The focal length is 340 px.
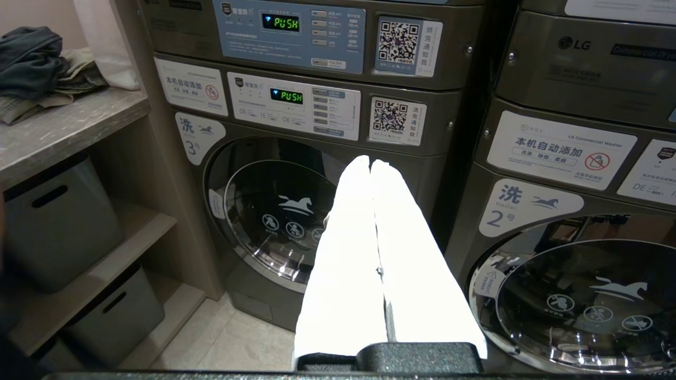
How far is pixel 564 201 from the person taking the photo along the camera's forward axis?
0.610 metres

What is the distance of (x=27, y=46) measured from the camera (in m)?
0.763

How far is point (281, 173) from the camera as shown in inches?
32.95

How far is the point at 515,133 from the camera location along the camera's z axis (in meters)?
0.577

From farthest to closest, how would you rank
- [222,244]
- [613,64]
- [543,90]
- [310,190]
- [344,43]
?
[222,244], [310,190], [344,43], [543,90], [613,64]

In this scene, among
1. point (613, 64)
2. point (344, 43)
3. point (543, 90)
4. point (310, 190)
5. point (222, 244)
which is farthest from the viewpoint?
point (222, 244)

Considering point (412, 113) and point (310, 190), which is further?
point (310, 190)

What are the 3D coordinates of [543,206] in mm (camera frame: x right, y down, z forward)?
(380, 25, 634)

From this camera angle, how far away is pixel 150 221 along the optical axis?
1.123 m

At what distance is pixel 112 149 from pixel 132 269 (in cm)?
39.2

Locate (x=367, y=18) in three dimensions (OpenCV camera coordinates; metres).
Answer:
(0.048, -0.278, 0.549)

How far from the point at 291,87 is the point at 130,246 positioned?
76.5cm

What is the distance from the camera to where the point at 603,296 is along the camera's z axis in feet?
2.361

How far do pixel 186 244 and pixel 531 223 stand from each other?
1069 millimetres

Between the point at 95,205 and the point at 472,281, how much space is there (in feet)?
3.293

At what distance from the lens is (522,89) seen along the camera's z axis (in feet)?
1.761

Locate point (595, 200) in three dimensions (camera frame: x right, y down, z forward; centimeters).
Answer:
(44.4, 1.3, 58.9)

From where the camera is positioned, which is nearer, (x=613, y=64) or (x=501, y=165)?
(x=613, y=64)

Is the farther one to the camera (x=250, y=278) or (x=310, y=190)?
(x=250, y=278)

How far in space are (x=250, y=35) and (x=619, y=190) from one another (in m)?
0.690

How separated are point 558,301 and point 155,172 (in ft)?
3.656

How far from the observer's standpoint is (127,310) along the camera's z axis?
3.677ft

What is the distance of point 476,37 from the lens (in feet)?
1.779
